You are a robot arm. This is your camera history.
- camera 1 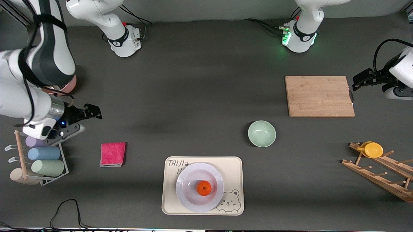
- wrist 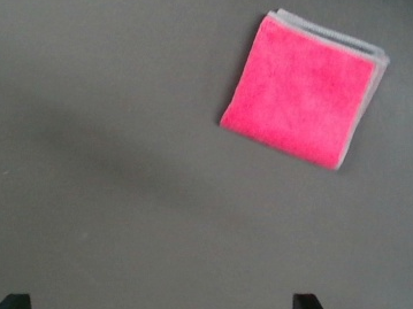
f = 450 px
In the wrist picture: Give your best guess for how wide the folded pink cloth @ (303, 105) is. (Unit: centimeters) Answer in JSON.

{"estimate_cm": 11.9}

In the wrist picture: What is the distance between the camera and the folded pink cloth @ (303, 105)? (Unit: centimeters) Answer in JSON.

{"estimate_cm": 41.6}

